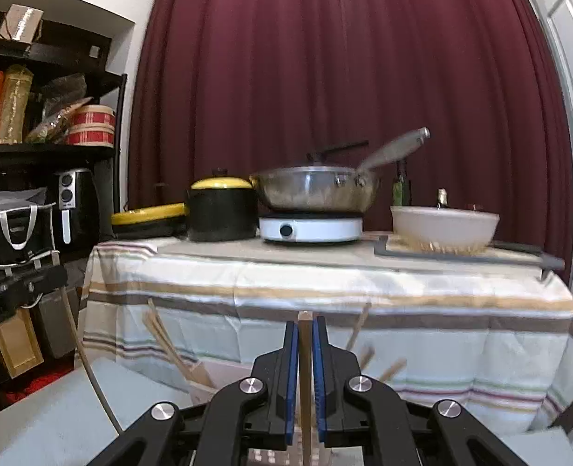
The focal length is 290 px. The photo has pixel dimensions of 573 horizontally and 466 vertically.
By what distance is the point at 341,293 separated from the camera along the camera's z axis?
45.8 cm

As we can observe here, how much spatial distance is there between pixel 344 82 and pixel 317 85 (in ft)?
0.403

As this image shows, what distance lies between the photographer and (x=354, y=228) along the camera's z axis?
63.5 centimetres

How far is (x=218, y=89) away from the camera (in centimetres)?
107.1

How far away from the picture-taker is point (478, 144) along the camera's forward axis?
2.507 feet

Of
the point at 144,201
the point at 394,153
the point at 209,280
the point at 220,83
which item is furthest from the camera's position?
the point at 144,201

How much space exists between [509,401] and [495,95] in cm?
92.7

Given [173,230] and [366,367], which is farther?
[173,230]

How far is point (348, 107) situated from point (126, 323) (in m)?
0.958

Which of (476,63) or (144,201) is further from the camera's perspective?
(144,201)

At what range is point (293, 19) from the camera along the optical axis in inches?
36.08

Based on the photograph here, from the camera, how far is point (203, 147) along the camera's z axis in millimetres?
1112

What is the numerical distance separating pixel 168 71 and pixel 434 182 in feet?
3.992

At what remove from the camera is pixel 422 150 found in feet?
2.795

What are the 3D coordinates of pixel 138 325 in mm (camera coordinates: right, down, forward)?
(-386, 228, 637)

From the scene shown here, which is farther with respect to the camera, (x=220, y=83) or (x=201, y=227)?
(x=220, y=83)

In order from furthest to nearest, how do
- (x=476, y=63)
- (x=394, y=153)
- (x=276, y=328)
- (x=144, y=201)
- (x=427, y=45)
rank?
(x=144, y=201), (x=427, y=45), (x=476, y=63), (x=276, y=328), (x=394, y=153)

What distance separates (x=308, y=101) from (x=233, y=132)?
32.4 cm

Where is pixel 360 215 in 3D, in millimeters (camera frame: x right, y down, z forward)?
(171, -41, 650)

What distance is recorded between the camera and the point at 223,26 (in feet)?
3.346

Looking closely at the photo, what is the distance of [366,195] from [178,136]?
0.923 meters

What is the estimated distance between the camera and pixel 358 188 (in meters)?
0.575

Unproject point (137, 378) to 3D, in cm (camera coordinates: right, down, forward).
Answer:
(-33.1, 30.4, 50.0)
